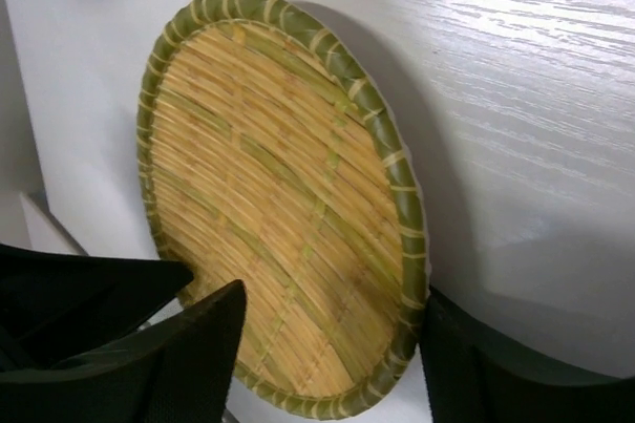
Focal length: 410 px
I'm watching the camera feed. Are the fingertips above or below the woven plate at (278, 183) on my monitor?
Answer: Below
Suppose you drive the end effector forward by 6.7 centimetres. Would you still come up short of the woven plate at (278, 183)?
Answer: Nope
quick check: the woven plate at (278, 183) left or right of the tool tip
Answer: Left
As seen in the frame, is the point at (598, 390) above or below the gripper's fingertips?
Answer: Below
